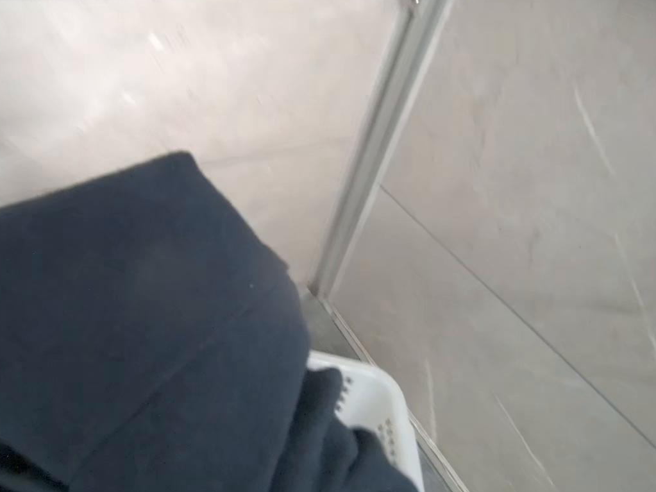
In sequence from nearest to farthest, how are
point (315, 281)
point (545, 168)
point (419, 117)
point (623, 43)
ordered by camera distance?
point (623, 43) < point (545, 168) < point (419, 117) < point (315, 281)

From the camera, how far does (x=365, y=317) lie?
674mm

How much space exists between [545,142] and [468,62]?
0.354ft

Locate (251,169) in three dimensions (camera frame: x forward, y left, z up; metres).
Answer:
(0.491, 0.091, 0.080)

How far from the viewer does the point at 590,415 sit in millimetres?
474

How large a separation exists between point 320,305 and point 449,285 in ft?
0.695

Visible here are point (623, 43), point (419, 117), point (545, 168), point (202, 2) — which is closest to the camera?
point (202, 2)

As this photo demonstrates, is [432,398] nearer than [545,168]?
No

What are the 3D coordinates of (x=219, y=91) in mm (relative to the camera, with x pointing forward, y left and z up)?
(413, 106, 137)

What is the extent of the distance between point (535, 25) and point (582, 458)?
387 mm

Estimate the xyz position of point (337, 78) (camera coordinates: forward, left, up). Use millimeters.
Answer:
(484, -3, 161)

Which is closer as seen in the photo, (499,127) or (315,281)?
(499,127)

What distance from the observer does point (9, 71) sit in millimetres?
305

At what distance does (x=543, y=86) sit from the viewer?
1.494ft

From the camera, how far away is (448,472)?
22.01 inches

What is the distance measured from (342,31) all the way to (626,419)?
426 mm

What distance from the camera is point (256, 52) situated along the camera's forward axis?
0.412 m

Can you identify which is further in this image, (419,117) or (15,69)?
(419,117)

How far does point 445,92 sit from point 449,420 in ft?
1.223

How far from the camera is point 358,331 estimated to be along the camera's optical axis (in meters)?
0.689

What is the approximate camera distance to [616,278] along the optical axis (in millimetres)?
441

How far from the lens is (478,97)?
49.9 cm

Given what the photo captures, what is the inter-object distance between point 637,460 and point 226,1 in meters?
0.523
